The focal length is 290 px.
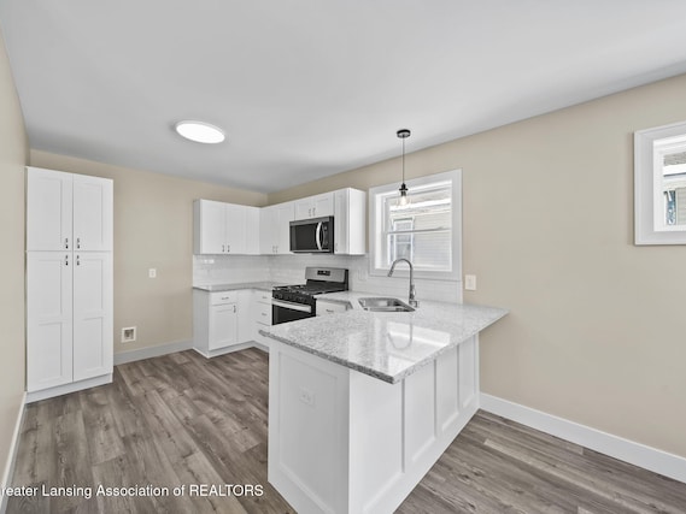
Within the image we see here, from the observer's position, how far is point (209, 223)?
13.3ft

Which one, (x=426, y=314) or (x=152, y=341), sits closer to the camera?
(x=426, y=314)

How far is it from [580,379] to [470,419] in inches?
33.6

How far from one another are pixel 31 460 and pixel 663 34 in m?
4.45

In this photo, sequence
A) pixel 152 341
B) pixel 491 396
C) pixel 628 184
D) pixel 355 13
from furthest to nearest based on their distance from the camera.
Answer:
1. pixel 152 341
2. pixel 491 396
3. pixel 628 184
4. pixel 355 13

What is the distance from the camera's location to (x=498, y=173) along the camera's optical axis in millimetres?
2503

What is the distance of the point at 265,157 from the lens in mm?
3234

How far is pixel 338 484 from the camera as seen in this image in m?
1.32

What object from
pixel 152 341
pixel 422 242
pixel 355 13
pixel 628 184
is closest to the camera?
pixel 355 13

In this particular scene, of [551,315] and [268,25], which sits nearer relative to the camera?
[268,25]

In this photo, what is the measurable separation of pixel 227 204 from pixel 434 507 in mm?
4059

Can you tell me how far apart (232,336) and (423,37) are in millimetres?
3804

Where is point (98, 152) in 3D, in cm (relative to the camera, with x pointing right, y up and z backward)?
(-262, 112, -303)

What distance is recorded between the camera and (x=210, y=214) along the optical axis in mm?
4063

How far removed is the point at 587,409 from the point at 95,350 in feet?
14.3

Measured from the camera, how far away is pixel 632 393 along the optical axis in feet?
6.34

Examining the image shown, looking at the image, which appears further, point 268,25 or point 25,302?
point 25,302

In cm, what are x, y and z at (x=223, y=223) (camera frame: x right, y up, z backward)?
(-176, 50, -420)

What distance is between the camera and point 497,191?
2509 millimetres

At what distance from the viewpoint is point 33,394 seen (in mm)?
2576

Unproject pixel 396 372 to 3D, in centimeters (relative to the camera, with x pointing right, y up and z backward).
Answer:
(20, -45, -111)

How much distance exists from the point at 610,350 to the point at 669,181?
1.15 metres

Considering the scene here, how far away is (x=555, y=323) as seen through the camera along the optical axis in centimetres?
222
